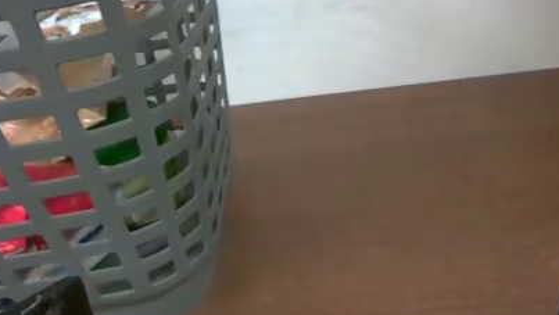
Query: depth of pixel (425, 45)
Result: 57.4 cm or so.
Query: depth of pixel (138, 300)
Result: 30.6 cm or so.
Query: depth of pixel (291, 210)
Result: 40.4 cm or so.
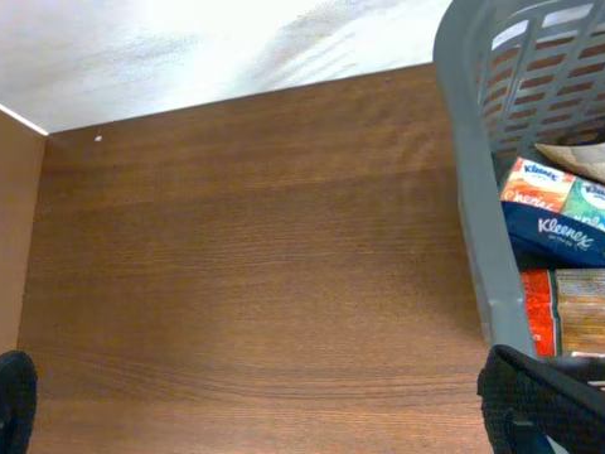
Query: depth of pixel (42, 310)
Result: 58.9 cm or so.
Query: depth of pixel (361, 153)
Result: 53.9 cm or so.
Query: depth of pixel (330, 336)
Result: 48.9 cm or so.
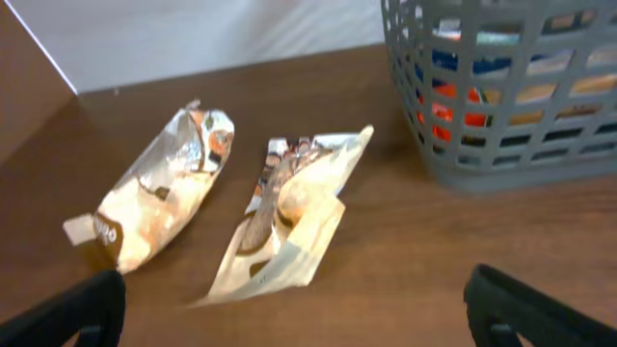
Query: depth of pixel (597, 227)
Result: 25.4 cm or so.
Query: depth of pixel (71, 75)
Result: 64.0 cm or so.
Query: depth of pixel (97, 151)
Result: 48.2 cm or so.
